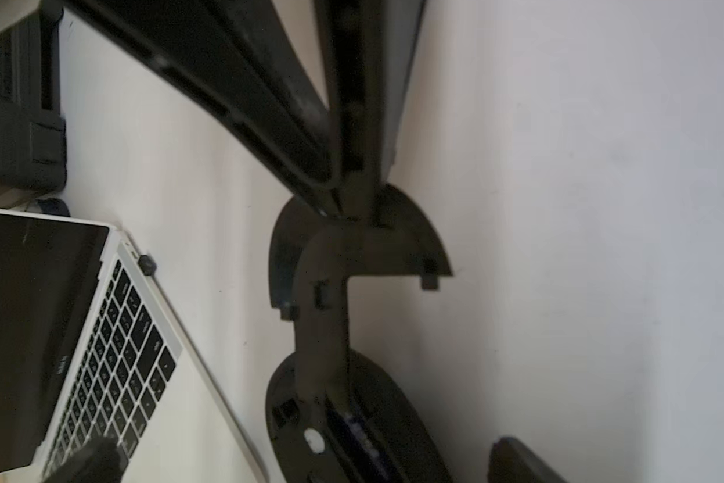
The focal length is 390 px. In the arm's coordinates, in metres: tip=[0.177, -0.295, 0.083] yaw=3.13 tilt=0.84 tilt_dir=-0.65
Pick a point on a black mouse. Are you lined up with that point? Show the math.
Black mouse: at (359, 463)
Where the gripper would land if lowered vertically: (432, 376)
Error right in the image: about -0.014 m
Error up in the image: about -0.025 m
Image right, in the arm's axes = (cos(yaw), sin(yaw)) = (cos(3.13), sin(3.13)) = (-1.000, 0.012)
Image up, in the arm's axes = (-sin(yaw), cos(yaw)) = (-0.012, -1.000)
Move = error right * image right + error up * image up = -0.014 * (-1.000, 0.012) + (-0.025) * (-0.012, -1.000) = (0.014, 0.025) m
New position = tip + move = (0.177, -0.295) + (0.014, 0.025) = (0.191, -0.270) m
Distance to move = sqrt(0.014^2 + 0.025^2) = 0.029 m
Lined up (within 0.02 m)? 0.029 >= 0.02, so no
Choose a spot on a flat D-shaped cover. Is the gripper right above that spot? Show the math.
Flat D-shaped cover: at (359, 251)
Where the gripper would land if lowered vertically: (432, 376)
Error right in the image: about 0.003 m
Error up in the image: about 0.046 m
Image right, in the arm's axes = (cos(yaw), sin(yaw)) = (cos(3.13), sin(3.13)) = (-1.000, 0.012)
Image up, in the arm's axes = (-sin(yaw), cos(yaw)) = (-0.012, -1.000)
Move = error right * image right + error up * image up = 0.003 * (-1.000, 0.012) + 0.046 * (-0.012, -1.000) = (-0.004, -0.046) m
New position = tip + move = (0.177, -0.295) + (-0.004, -0.046) = (0.173, -0.341) m
Distance to move = sqrt((-0.004)^2 + (-0.046)^2) = 0.046 m
Lined up (within 0.02 m)? 0.046 >= 0.02, so no
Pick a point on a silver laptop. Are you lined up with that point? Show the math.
Silver laptop: at (173, 463)
Where the gripper would land if lowered vertically: (432, 376)
Error right in the image: about -0.170 m
Error up in the image: about -0.089 m
Image right, in the arm's axes = (cos(yaw), sin(yaw)) = (cos(3.13), sin(3.13)) = (-1.000, 0.012)
Image up, in the arm's axes = (-sin(yaw), cos(yaw)) = (-0.012, -1.000)
Move = error right * image right + error up * image up = -0.170 * (-1.000, 0.012) + (-0.089) * (-0.012, -1.000) = (0.171, 0.087) m
New position = tip + move = (0.177, -0.295) + (0.171, 0.087) = (0.348, -0.208) m
Distance to move = sqrt(0.171^2 + 0.087^2) = 0.192 m
Lined up (within 0.02 m)? 0.192 >= 0.02, so no
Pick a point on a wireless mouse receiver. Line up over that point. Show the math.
Wireless mouse receiver: at (147, 263)
Where the gripper would land if lowered vertically: (432, 376)
Error right in the image: about -0.197 m
Error up in the image: about 0.032 m
Image right, in the arm's axes = (cos(yaw), sin(yaw)) = (cos(3.13), sin(3.13)) = (-1.000, 0.012)
Image up, in the arm's axes = (-sin(yaw), cos(yaw)) = (-0.012, -1.000)
Move = error right * image right + error up * image up = -0.197 * (-1.000, 0.012) + 0.032 * (-0.012, -1.000) = (0.197, -0.034) m
New position = tip + move = (0.177, -0.295) + (0.197, -0.034) = (0.374, -0.329) m
Distance to move = sqrt(0.197^2 + (-0.034)^2) = 0.200 m
Lined up before moving (within 0.02 m)? 0.200 >= 0.02, so no
